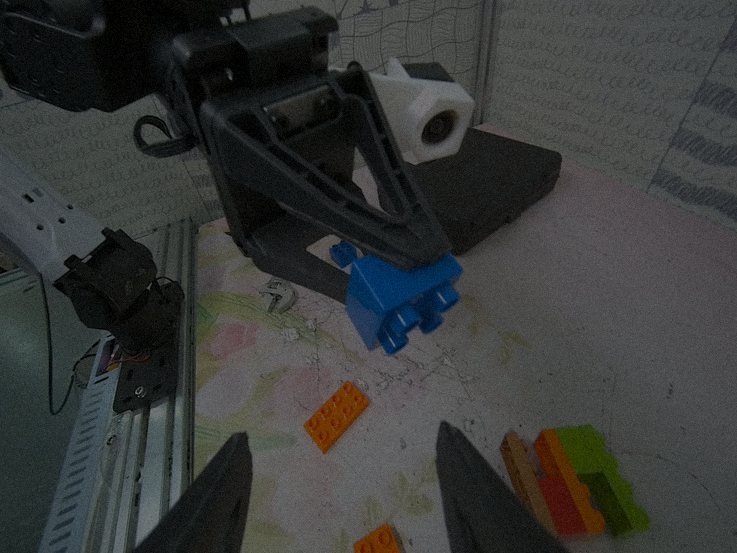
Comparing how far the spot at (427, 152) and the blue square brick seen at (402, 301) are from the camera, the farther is the spot at (427, 152).
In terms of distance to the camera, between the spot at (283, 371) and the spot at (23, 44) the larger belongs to the spot at (283, 371).
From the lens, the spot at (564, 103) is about 604 millimetres away.
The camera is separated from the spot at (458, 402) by 324 millimetres.
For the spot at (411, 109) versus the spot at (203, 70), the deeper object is the spot at (411, 109).
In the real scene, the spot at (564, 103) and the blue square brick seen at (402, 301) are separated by 685 millimetres, point to point.
